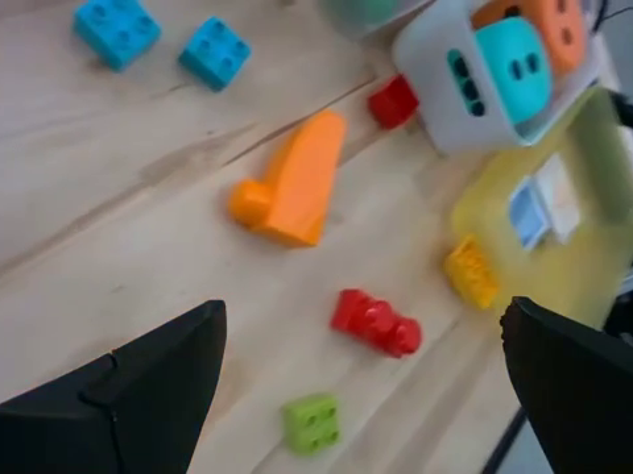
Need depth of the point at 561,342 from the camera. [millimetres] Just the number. 79
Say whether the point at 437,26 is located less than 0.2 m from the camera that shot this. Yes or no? No
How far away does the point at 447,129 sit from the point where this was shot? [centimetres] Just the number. 36.9
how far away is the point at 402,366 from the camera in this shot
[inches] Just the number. 14.0
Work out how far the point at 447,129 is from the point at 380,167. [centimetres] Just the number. 7.0
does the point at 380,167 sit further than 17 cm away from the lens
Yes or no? Yes
